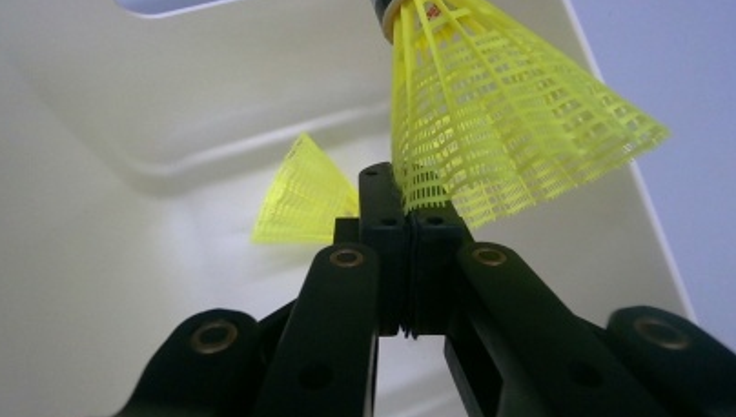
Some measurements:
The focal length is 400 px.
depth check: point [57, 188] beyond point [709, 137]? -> nope
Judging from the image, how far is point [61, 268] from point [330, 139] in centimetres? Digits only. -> 17.2
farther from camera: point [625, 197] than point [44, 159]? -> yep
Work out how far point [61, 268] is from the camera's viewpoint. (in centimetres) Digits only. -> 22.2
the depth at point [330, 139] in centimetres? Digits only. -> 24.7
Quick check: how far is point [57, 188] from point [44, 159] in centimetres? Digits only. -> 1.7
